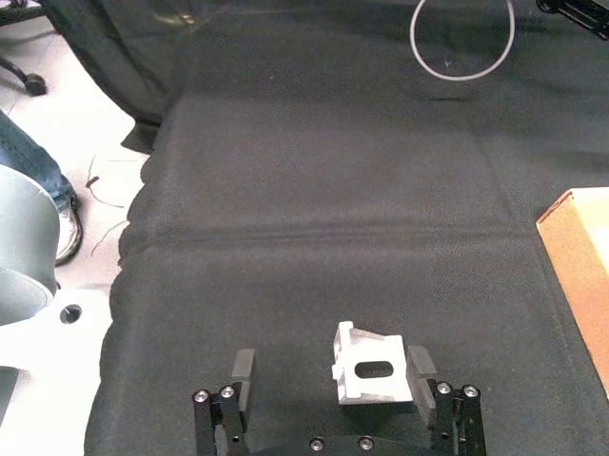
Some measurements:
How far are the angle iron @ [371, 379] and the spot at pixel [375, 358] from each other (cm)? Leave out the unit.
1.1

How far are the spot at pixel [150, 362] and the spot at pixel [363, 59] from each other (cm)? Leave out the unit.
30.5

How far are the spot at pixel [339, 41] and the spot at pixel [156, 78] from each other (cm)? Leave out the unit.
91.5

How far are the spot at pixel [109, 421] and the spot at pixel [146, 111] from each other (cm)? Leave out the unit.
116.4

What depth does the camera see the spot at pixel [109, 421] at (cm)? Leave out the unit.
19.7

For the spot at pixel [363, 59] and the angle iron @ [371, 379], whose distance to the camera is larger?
spot at pixel [363, 59]

